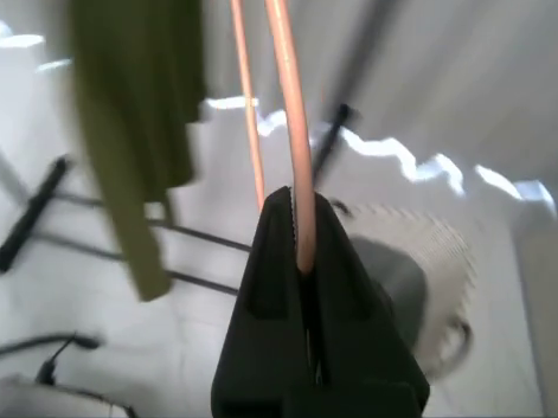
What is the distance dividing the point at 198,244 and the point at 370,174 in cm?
69.4

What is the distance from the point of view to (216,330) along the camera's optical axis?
3.551 ft

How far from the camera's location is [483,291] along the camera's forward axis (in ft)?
4.353

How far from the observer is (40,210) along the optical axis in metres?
1.139

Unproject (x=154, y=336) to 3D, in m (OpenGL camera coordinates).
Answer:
(-0.347, -0.355, -1.047)

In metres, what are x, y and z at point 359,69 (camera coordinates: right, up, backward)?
(0.244, 0.428, -1.182)

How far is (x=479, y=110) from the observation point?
1214 mm

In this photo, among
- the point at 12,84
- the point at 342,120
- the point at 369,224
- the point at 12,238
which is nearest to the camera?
the point at 342,120

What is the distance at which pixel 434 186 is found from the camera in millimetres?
1499

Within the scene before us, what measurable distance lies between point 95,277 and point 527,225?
1.524 metres

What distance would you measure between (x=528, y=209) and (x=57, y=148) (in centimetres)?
176.3

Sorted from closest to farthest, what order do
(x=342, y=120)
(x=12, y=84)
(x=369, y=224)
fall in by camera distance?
(x=342, y=120) → (x=369, y=224) → (x=12, y=84)

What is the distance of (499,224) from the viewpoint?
4.861ft

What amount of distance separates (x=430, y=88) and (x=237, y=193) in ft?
2.271

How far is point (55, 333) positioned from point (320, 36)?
3.633ft

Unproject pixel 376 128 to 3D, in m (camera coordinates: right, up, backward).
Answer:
(0.342, 0.287, -1.378)

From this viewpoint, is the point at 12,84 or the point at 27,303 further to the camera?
the point at 12,84

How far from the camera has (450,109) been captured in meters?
1.237

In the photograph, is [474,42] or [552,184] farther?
[552,184]

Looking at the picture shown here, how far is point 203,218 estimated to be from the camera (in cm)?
123.5

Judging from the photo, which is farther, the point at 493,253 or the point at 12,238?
the point at 493,253

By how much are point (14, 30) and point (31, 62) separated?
0.116 m

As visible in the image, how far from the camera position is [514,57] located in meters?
1.043
